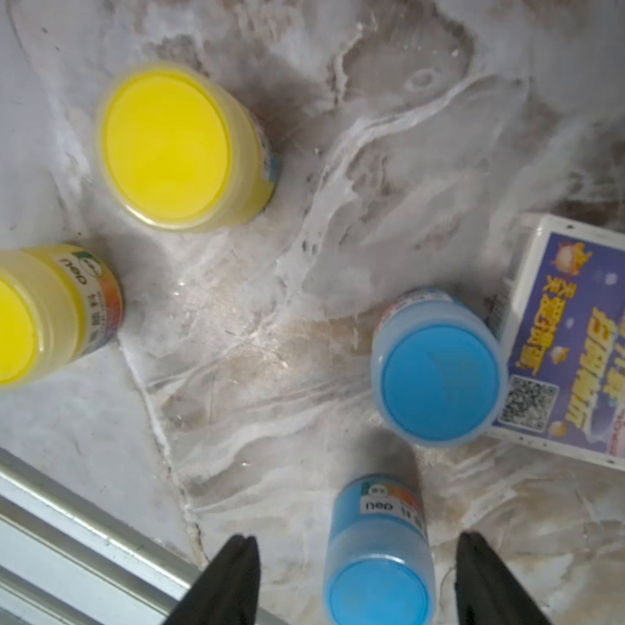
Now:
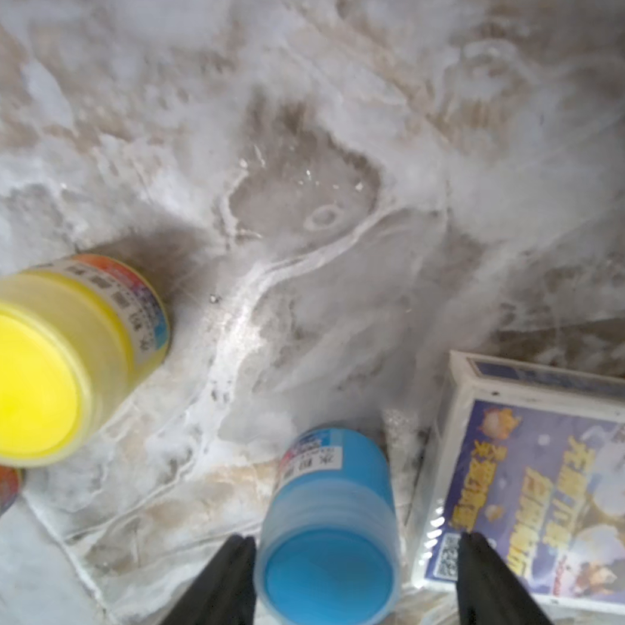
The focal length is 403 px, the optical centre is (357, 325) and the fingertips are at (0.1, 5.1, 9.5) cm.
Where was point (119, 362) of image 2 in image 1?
[252, 165]
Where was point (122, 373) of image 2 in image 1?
[252, 178]
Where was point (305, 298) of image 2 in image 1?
[397, 155]
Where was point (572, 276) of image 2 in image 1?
out of view
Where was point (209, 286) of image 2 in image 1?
[314, 139]
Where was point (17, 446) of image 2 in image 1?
[165, 210]
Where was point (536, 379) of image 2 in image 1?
[603, 229]
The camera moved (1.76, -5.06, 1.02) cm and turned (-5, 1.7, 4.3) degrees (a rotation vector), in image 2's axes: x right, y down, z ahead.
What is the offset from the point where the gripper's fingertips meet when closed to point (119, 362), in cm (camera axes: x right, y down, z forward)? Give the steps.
In image 1: (252, 165)
Lens distortion: small
With the camera's turn undone = (252, 165) rotated by (5, -1.7, -4.3) degrees = (221, 130)
Disparity in y = 130 − 362 = -232 px
Pixels from centre = 130 − 325 = -195 px
Depth = (focal length × move down − pixels from centre × move ahead) / disparity = (403 × (-5.06) − (-195) × 1.02) / (-232) = (-2039.18 − (-198.9)) / (-232) = -1840.28 / (-232) = 7.9 cm
Right of the camera = (x − centre x) × depth / focal length = (119 − 357) × 7.9 / 403 = -4.7 cm
Down from the camera = (y − centre y) × depth / focal length = (362 − 325) × 7.9 / 403 = 0.7 cm
From the fingertips = (right, down, depth) − fingertips = (-4.7, 0.7, 7.9) − (0.1, 5.1, 9.5) = (-4.8, -4.4, -1.6) cm
Would closing now pinch that exact spot? no
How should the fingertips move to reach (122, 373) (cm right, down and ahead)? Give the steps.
In image 1: (252, 178)
Lens distortion: small
With the camera's turn undone = (252, 178) rotated by (5, -1.7, -4.3) degrees = (222, 145)
Disparity in y = 145 − 373 = -228 px
Pixels from centre = 145 − 325 = -180 px
Depth = (focal length × move down − pixels from centre × move ahead) / disparity = (403 × (-5.06) − (-180) × 1.02) / (-228) = (-2039.18 − (-183.6)) / (-228) = -1855.58 / (-228) = 8.1 cm
Right of the camera = (x − centre x) × depth / focal length = (122 − 357) × 8.1 / 403 = -4.7 cm
Down from the camera = (y − centre y) × depth / focal length = (373 − 325) × 8.1 / 403 = 1.0 cm
From the fingertips = (right, down, depth) − fingertips = (-4.7, 1.0, 8.1) − (0.1, 5.1, 9.5) = (-4.8, -4.1, -1.4) cm
Would closing now pinch that exact spot? no
